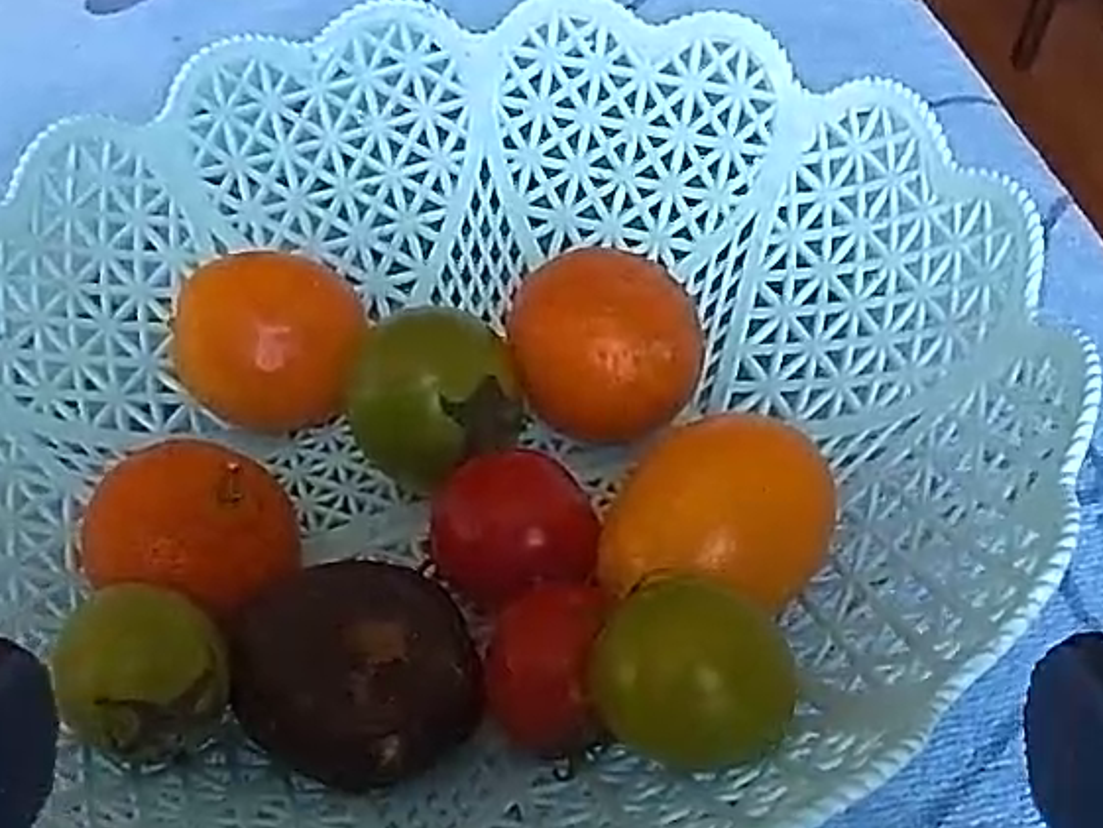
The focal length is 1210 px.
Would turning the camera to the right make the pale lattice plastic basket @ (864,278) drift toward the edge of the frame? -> no
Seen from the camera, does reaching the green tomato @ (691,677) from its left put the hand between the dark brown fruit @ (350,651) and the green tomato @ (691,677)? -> yes
